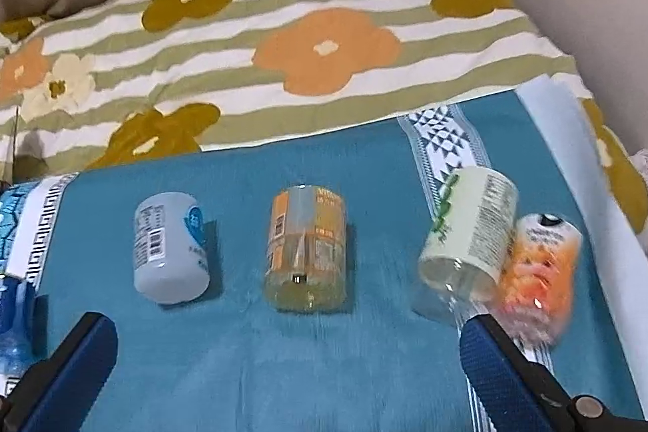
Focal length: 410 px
Prompt: If this photo were flipped top to bottom, would the pink-orange cup at (539, 268) appear to the right or left of the blue cup at (0, 320)?
Response: Right

Prompt: A crop window is centered on the pink-orange cup at (539, 268). To re-center it on the orange cup at (305, 257), which way should it slide, right or left?
Response: Left

Prompt: Imagine a barrier running down the left edge of the frame. Which would be nearer to it sideways, the pale grey-blue cup at (170, 248) or the blue cup at (0, 320)?
Response: The blue cup

Prompt: Suppose the orange cup at (305, 257) gets packed so it sits right over the pale grey-blue cup at (170, 248). In the photo, does the orange cup at (305, 257) move right or left?
Response: Left

